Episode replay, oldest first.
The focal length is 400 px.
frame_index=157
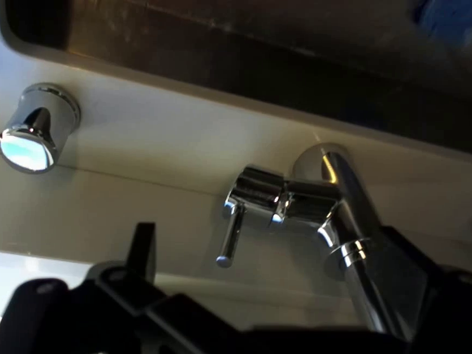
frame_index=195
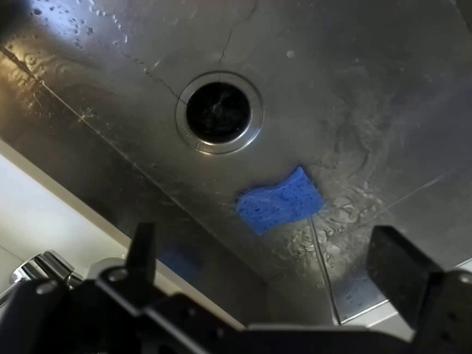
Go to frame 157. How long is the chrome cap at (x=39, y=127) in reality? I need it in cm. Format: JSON {"value_cm": 7.2}
